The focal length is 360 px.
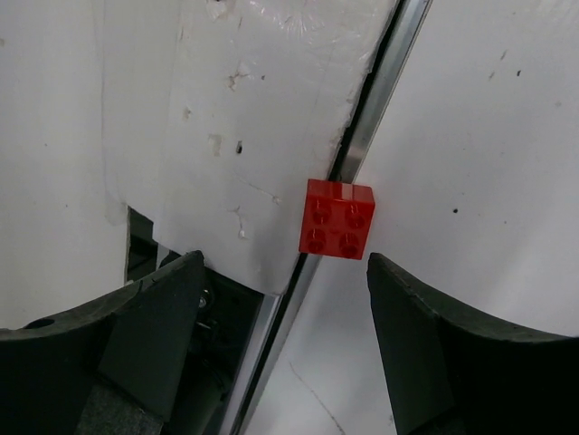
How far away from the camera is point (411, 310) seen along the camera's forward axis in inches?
3.54

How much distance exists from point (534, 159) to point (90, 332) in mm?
168

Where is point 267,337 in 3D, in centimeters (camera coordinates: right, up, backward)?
(-2.0, -8.5, -24.8)

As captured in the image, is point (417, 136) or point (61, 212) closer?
point (417, 136)

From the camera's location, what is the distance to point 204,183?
19.9 cm

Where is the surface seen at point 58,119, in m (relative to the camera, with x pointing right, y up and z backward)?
(-0.155, 0.063, -0.228)

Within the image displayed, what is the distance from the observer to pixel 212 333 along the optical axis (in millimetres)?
252

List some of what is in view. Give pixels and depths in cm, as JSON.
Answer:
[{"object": "red lego", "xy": [336, 218], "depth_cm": 16.4}, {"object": "metal rail", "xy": [380, 91], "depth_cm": 15.5}]

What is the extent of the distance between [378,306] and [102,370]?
0.089 metres

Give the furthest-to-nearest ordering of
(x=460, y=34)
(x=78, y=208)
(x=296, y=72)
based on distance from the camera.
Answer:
1. (x=78, y=208)
2. (x=296, y=72)
3. (x=460, y=34)

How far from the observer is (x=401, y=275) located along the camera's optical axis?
11.4 centimetres

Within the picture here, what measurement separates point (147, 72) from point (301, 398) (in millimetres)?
243

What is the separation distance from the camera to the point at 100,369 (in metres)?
0.073

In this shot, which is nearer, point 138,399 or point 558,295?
point 138,399

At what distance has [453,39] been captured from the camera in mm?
138

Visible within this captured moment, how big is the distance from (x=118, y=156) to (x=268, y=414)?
0.752 ft

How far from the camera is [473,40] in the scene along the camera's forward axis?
136 mm

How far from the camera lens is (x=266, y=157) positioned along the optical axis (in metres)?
0.180
